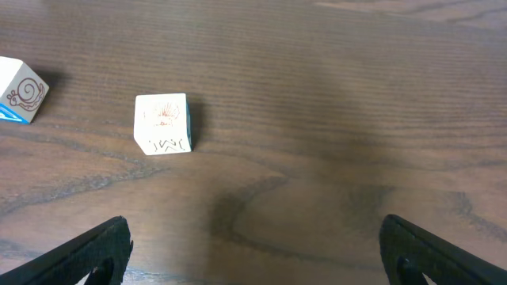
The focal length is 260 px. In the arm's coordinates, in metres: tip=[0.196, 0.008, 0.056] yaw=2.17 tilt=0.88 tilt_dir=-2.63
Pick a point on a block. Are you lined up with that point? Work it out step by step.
Block: pixel (24, 88)
Where the gripper would land, going straight down: (239, 247)
Offset right in the picture ≈ -0.140 m
Offset up in the picture ≈ 0.088 m
Picture right, in the arm's axes = (cos(yaw), sin(yaw)) = (cos(2.17), sin(2.17)) = (-0.564, 0.826)
Picture up, in the arm's axes = (-sin(yaw), cos(yaw)) = (-0.826, -0.564)
Move = offset right * picture right + offset up * picture up = -0.140 * (-0.564, 0.826) + 0.088 * (-0.826, -0.564) = (0.006, -0.165) m
Target = tip + move = (0.196, 0.008) + (0.006, -0.165) = (0.202, -0.157) m
Length of the move = sqrt(0.006^2 + (-0.165)^2) = 0.165 m
Lined up (within 0.02 m)? 0.165 >= 0.02, so no
